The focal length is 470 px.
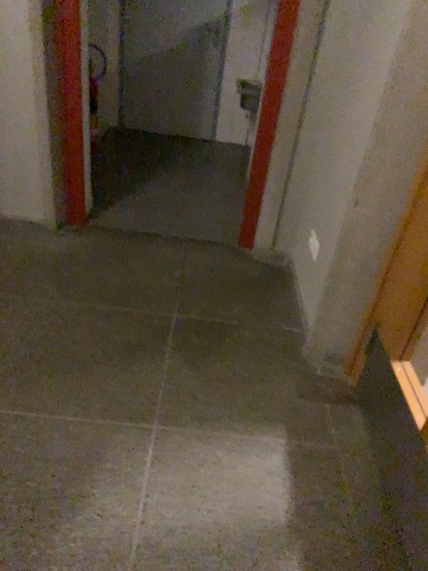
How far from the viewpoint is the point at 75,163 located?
2730 millimetres

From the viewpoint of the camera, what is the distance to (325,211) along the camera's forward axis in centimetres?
227

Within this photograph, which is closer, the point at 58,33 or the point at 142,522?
the point at 142,522

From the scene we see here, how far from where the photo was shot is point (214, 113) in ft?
15.6

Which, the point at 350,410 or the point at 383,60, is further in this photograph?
the point at 350,410

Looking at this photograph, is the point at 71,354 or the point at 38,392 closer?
the point at 38,392

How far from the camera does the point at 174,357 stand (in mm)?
2033

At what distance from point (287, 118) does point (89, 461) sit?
6.16 ft

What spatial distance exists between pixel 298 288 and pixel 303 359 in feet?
1.60

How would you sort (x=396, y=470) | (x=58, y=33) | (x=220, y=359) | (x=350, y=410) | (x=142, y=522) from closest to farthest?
(x=142, y=522) → (x=396, y=470) → (x=350, y=410) → (x=220, y=359) → (x=58, y=33)

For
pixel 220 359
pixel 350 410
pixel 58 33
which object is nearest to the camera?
pixel 350 410

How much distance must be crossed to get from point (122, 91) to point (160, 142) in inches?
26.4

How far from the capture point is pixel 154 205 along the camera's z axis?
11.0 feet

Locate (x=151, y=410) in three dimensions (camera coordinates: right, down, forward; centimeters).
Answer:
(-23, 49, 177)

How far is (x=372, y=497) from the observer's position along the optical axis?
1.54 meters

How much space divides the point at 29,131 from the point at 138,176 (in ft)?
4.27

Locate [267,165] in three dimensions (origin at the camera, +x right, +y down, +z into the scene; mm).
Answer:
(295, -619, 2559)

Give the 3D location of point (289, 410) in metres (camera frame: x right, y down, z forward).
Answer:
(0.30, 0.52, 1.86)

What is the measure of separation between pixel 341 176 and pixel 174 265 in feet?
3.60

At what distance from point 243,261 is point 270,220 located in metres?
0.29

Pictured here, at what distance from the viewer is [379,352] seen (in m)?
1.78

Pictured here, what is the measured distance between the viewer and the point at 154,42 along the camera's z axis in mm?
4434

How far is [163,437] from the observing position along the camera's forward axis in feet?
5.50
